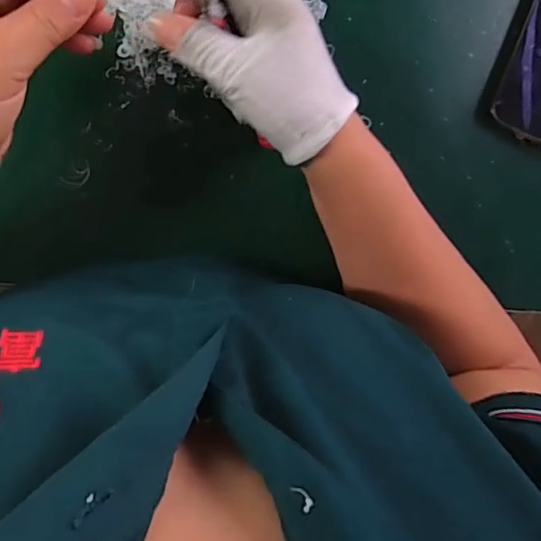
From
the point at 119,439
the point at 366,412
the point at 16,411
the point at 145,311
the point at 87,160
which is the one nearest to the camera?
the point at 119,439

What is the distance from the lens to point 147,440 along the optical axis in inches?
6.98

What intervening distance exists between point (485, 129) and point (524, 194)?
61 mm

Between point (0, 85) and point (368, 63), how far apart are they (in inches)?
9.87

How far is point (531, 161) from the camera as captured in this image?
0.409 meters

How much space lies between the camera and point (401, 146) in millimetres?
392

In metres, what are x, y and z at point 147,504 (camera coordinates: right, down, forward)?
(-0.038, 0.068, 0.174)

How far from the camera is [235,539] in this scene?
17.9 cm

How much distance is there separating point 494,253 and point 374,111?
144 millimetres

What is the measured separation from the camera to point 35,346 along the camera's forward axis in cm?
21.7

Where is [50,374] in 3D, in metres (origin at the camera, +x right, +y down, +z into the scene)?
(-0.084, 0.038, 0.210)

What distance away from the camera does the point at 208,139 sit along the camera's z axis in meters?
0.358

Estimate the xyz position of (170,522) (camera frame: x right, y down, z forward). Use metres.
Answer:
(-0.031, 0.075, 0.179)

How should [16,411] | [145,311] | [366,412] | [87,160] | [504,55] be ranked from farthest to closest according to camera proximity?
1. [504,55]
2. [87,160]
3. [145,311]
4. [366,412]
5. [16,411]

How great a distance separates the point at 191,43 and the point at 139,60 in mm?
94

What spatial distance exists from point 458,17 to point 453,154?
0.339ft

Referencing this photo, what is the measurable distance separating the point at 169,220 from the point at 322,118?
0.145m

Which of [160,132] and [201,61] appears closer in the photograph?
[201,61]

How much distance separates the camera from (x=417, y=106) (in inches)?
15.09

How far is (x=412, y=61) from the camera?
0.380m

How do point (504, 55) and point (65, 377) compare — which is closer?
point (65, 377)

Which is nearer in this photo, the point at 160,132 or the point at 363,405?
the point at 363,405

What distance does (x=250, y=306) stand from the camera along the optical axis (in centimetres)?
25.8
